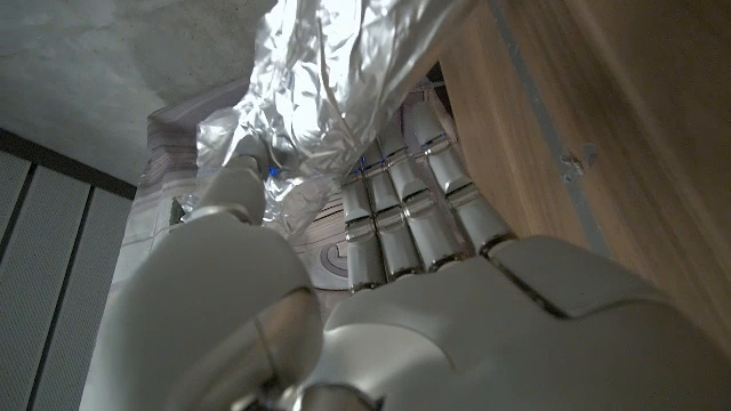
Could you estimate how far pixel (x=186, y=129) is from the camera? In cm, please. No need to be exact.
80

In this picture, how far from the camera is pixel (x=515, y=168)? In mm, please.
321

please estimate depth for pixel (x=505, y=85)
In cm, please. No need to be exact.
31

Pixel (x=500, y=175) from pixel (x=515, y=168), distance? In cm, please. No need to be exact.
4

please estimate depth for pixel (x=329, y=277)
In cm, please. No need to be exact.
52

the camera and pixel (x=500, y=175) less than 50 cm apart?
Yes.

